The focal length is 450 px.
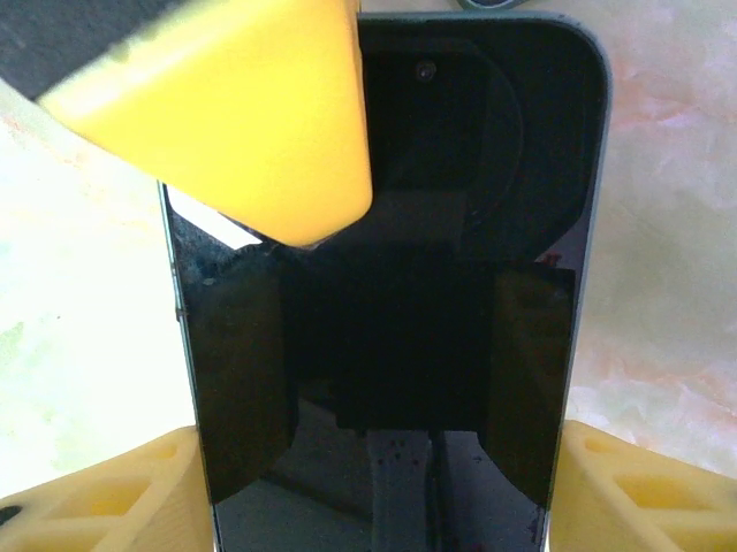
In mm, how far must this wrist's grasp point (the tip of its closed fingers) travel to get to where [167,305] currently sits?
118

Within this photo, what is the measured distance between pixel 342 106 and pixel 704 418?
193mm

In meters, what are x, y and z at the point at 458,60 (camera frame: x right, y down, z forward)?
(0.015, -0.038, 0.079)

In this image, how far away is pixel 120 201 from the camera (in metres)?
0.174

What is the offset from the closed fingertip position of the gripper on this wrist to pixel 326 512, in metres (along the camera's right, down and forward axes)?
(-0.011, 0.013, 0.000)

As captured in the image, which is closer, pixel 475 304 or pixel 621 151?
pixel 475 304

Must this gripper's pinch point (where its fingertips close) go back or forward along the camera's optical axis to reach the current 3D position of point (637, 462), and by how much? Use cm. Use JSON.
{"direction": "back", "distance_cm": 2.0}

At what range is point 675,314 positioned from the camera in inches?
6.70

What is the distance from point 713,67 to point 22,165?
26.7 cm

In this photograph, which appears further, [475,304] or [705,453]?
[705,453]

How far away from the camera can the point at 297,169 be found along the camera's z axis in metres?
0.059

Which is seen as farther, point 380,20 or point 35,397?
point 35,397

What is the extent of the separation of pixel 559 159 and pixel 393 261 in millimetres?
35

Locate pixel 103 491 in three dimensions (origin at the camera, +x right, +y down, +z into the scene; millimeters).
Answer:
(-43, 35, 72)

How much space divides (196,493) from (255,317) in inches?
1.32

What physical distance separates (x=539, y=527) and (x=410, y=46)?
9.5 cm

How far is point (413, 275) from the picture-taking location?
0.083m

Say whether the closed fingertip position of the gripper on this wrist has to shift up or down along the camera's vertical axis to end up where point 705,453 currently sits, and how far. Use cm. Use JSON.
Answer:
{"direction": "down", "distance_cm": 3.2}

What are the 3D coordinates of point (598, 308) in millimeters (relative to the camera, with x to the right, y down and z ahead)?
(87, 12, 171)

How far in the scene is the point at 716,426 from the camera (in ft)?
0.563

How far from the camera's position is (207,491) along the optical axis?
0.086 meters

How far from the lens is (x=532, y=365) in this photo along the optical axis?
3.33 inches

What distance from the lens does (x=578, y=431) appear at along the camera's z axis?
86 mm

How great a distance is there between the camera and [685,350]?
0.171m

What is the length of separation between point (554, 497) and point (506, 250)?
1.91 inches
